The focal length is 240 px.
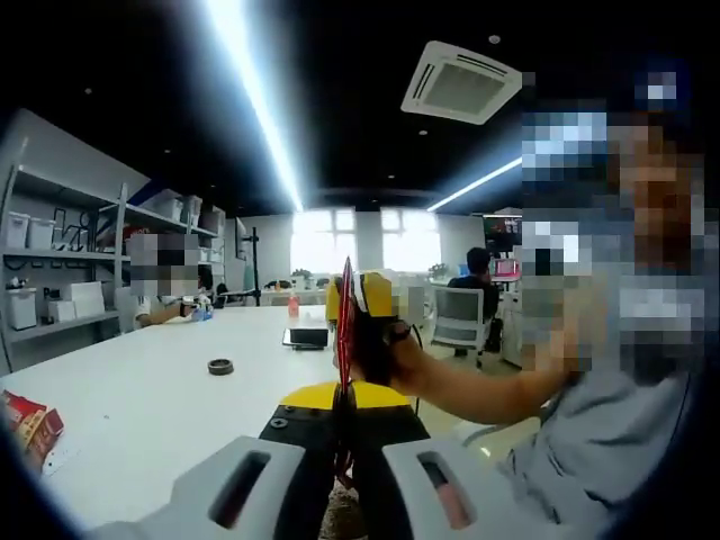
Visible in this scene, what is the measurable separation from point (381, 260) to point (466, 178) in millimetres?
2622

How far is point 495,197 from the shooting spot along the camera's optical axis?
4.505 metres

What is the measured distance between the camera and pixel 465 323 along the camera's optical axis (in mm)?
1969

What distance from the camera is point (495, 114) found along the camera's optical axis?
183.2 cm

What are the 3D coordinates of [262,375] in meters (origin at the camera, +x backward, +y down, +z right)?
(-0.581, 0.286, -0.249)

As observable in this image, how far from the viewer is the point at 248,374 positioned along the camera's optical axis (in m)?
0.579

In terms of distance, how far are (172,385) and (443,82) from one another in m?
2.394

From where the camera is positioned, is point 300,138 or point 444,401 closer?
point 444,401

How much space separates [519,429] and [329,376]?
51.9 cm

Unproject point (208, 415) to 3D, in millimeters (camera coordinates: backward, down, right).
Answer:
(-349, 291, -291)

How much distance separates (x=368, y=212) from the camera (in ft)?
18.097

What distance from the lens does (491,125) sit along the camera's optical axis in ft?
6.764

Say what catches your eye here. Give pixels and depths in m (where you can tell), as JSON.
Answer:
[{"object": "small pink bottle", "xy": [294, 304], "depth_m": 1.441}, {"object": "small dark ring", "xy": [221, 366]}, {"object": "red packet", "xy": [28, 422]}, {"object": "white table", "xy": [146, 394]}, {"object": "coffee pouch", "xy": [347, 321]}]

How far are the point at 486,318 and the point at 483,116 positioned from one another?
2000mm

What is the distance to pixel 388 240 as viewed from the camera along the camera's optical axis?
215.68 inches

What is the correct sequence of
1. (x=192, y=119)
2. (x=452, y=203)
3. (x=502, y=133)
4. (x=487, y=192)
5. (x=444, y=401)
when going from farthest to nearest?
(x=452, y=203)
(x=487, y=192)
(x=502, y=133)
(x=192, y=119)
(x=444, y=401)

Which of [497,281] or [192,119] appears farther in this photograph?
[497,281]

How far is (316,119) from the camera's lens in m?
2.248
